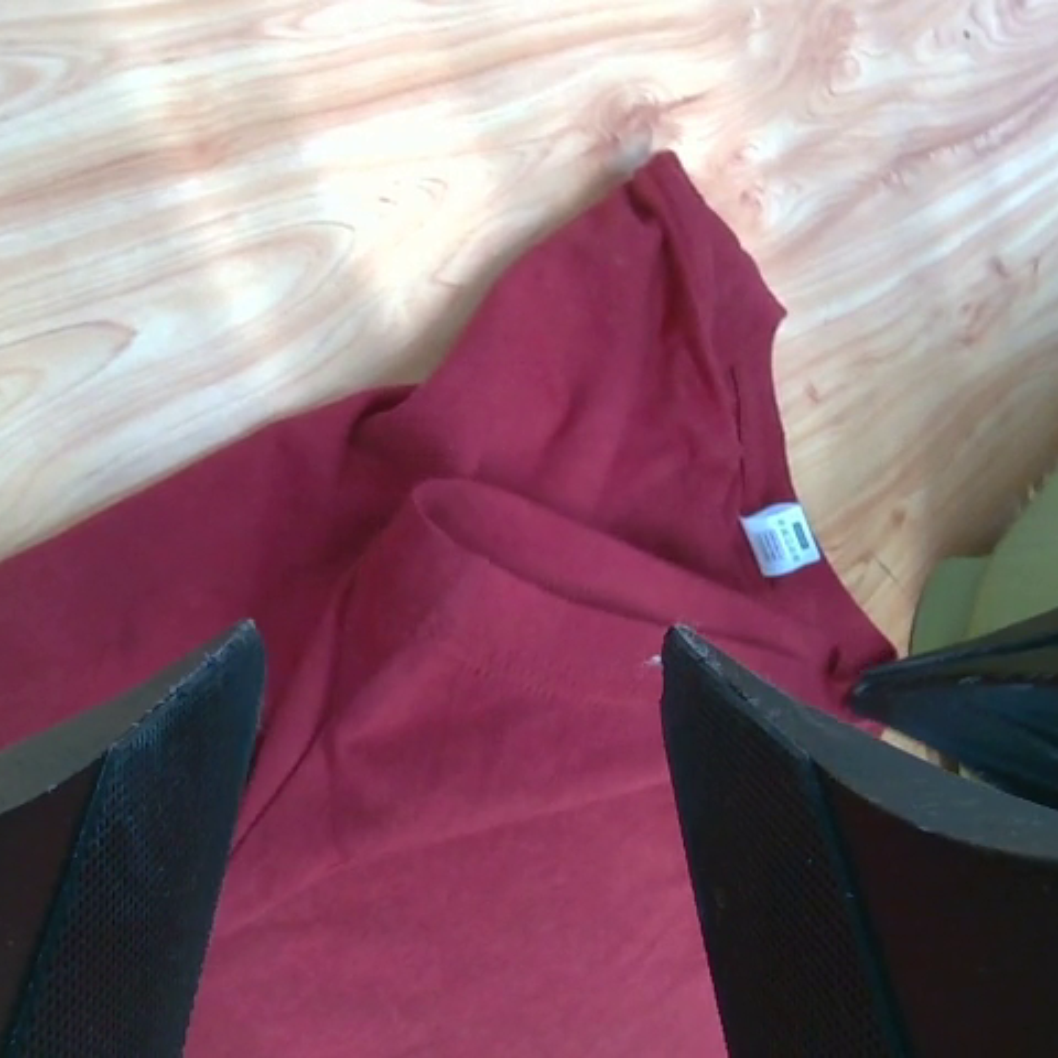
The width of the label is 2 centimeters.
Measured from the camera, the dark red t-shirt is 21 centimeters away.
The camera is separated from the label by 30 centimeters.
